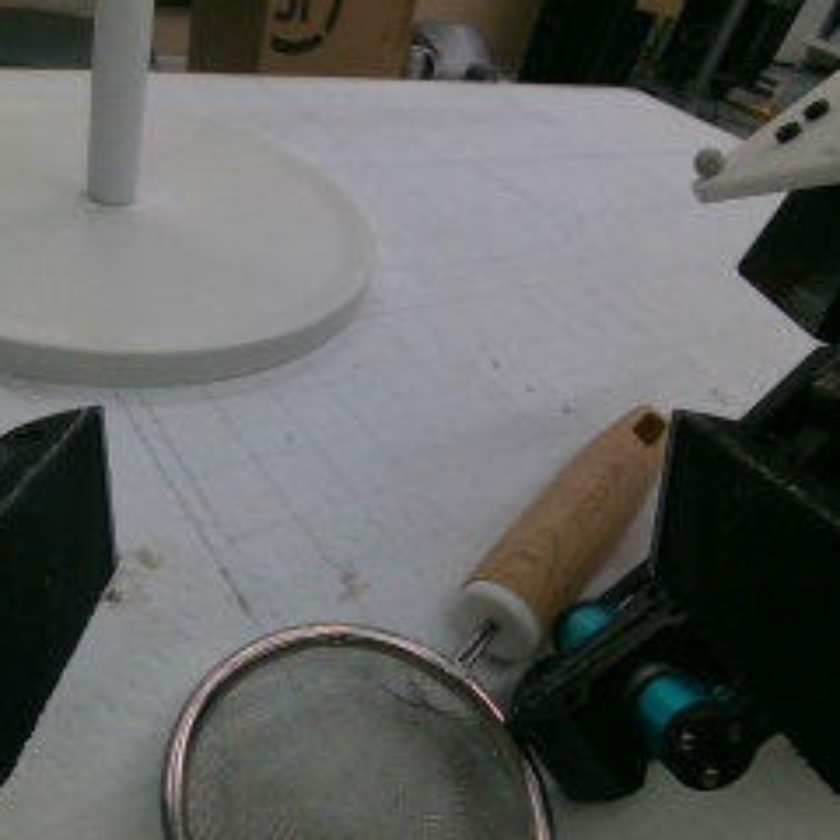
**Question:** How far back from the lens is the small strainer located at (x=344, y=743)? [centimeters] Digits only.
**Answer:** 15.6

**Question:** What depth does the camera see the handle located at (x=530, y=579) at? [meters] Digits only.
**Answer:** 0.178

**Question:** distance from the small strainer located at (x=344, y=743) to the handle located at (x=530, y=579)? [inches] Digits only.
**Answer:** 2.3

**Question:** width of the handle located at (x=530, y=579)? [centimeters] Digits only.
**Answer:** 2.2

